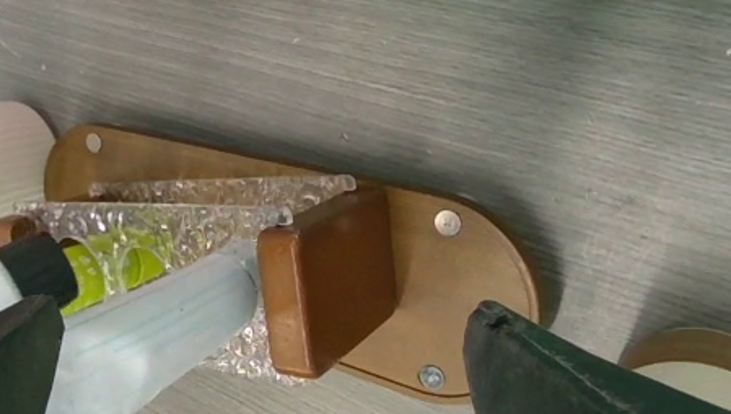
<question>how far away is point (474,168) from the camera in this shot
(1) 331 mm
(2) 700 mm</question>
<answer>1</answer>
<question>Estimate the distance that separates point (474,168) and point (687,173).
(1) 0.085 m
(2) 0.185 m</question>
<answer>1</answer>
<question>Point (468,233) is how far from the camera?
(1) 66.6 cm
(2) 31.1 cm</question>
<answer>2</answer>
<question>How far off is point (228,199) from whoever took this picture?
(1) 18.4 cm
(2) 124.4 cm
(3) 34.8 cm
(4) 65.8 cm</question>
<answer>3</answer>
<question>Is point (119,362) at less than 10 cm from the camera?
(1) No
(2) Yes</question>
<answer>1</answer>
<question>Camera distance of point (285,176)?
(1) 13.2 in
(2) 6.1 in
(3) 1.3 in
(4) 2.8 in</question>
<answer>1</answer>
